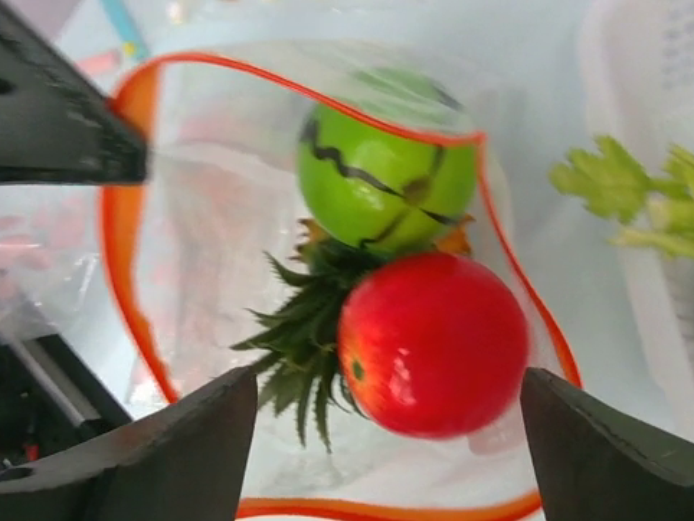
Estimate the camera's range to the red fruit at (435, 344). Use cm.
Estimated at 21.3 cm.
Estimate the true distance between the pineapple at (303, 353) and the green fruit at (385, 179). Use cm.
Best guess: 10.3 cm.
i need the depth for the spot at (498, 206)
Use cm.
Somewhere near 39.5 cm.
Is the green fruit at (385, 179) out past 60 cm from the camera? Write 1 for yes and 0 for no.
0
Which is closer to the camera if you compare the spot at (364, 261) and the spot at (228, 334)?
The spot at (364, 261), by the look of it.
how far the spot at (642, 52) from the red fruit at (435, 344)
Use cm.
Around 22.3 cm.
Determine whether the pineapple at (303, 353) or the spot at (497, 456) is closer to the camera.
The pineapple at (303, 353) is closest.
